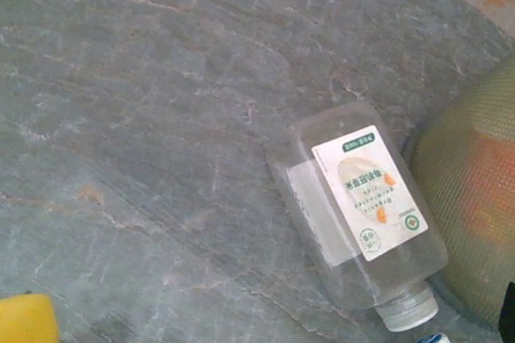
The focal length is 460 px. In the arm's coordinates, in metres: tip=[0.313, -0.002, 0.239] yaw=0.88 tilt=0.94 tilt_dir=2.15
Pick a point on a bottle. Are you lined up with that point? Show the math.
Bottle: pixel (358, 207)
Where the gripper would land if it went straight down: (147, 333)
Offset right in the image ≈ 0.129 m
Offset up in the image ≈ 0.081 m
Image right, in the arm's axes = (cos(yaw), sin(yaw)) = (cos(0.88), sin(0.88)) = (0.637, 0.771)
Image up, in the arm's axes = (-sin(yaw), cos(yaw)) = (-0.771, 0.637)
Move = offset right · image right + offset up · image up = 0.129 · (0.637, 0.771) + 0.081 · (-0.771, 0.637) = (0.020, 0.151) m
Target = tip + move = (0.313, -0.002) + (0.020, 0.151) = (0.333, 0.149) m
Length of the move = √(0.020² + 0.151²) = 0.152 m
Lined up (within 0.02 m)? 0.152 ≥ 0.02, so no
